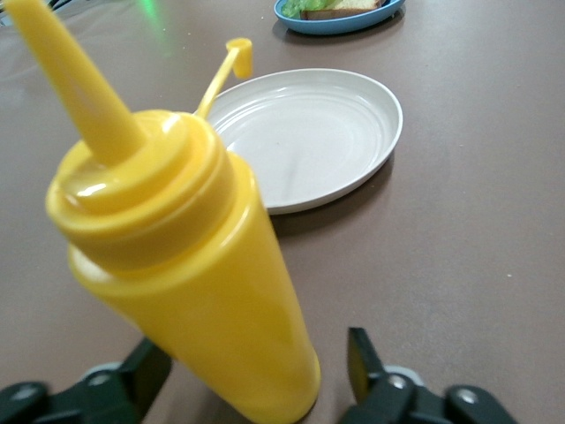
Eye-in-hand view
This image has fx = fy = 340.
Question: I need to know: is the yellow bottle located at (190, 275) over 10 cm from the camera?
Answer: No

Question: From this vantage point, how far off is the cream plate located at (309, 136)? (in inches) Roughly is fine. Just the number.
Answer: 12

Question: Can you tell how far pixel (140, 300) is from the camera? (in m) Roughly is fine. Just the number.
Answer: 0.07

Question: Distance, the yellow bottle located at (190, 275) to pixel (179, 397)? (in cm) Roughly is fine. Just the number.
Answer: 14

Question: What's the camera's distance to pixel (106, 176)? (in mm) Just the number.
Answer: 68

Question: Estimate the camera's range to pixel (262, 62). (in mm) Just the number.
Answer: 449

